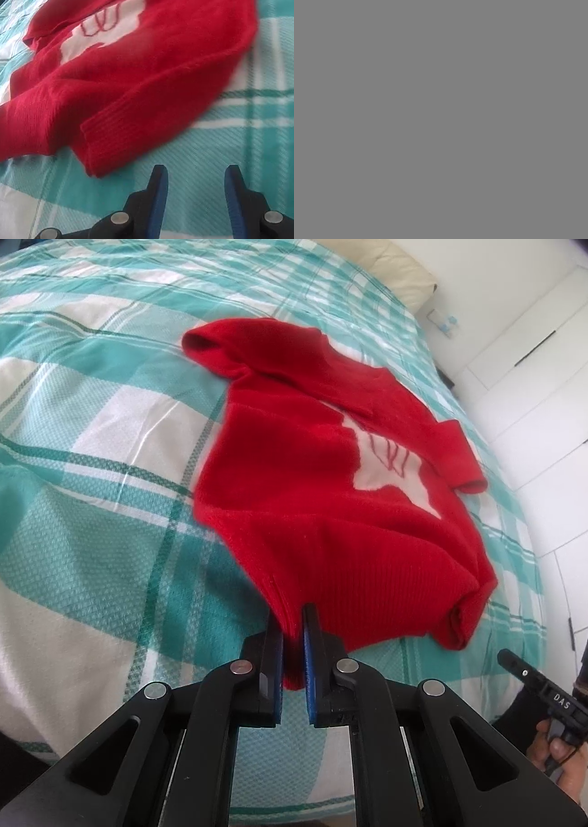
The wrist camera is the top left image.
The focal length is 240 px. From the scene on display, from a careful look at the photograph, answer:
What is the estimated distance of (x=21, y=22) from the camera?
576 millimetres

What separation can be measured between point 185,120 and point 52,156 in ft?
0.45

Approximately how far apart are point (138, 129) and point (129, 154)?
0.061ft

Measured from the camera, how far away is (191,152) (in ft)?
0.50

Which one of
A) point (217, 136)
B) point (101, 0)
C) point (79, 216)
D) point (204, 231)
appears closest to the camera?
point (204, 231)

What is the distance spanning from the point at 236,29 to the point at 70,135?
6.36 inches

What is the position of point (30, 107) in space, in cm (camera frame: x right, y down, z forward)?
(-11.8, -1.0, 22.0)

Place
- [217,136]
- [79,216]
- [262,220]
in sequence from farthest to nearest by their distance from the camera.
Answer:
[79,216] > [217,136] > [262,220]

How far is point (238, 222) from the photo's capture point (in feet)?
0.26

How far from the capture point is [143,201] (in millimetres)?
93

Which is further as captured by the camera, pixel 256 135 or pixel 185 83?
pixel 185 83

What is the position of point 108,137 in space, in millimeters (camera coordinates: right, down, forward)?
(-27, 13, 165)

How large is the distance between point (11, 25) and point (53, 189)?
0.69m

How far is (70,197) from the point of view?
7.34 inches

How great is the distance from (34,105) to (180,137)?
14.7 centimetres

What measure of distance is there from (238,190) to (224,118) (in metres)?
0.07

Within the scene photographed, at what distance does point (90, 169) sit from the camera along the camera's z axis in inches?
6.74

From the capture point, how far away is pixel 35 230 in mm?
183

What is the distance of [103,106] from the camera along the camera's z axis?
17.9 centimetres

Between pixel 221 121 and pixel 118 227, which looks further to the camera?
pixel 221 121

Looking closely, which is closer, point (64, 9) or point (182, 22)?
point (182, 22)

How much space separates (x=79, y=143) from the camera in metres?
0.19

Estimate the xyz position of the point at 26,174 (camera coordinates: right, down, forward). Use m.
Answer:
(-0.130, 0.058, 0.226)
